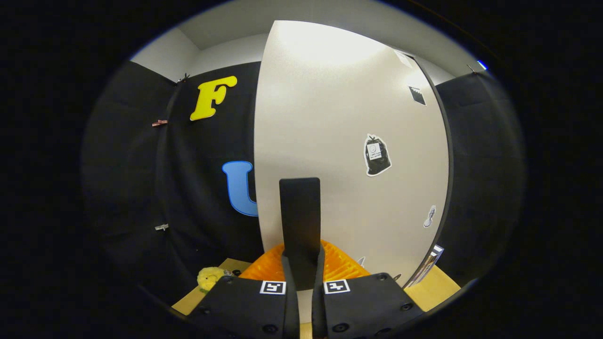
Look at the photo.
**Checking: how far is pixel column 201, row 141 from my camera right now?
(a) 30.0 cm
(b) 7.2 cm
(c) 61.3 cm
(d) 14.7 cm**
c

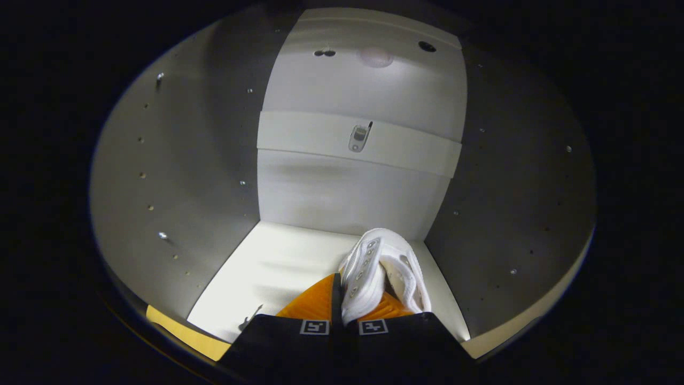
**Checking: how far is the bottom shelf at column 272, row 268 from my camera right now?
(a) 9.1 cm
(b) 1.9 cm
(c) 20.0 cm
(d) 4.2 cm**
c

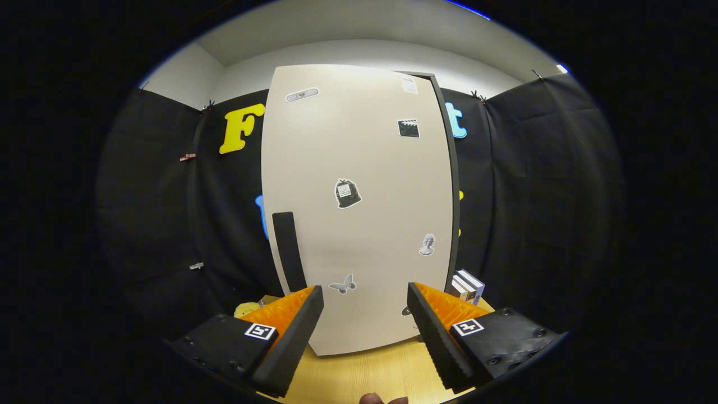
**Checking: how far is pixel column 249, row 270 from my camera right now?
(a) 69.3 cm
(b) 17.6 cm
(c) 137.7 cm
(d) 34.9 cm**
a

